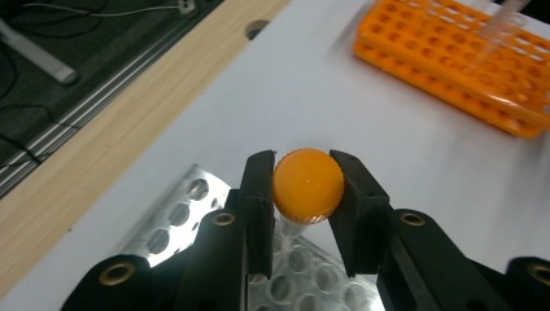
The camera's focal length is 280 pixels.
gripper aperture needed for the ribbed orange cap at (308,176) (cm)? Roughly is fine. Best guess: 2 cm.
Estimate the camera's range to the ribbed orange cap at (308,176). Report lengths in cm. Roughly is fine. I'd estimate 8 cm.
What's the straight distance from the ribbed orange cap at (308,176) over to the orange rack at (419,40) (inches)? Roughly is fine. Somewhere around 13 in.
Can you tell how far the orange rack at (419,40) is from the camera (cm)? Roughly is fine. 33 cm or so.
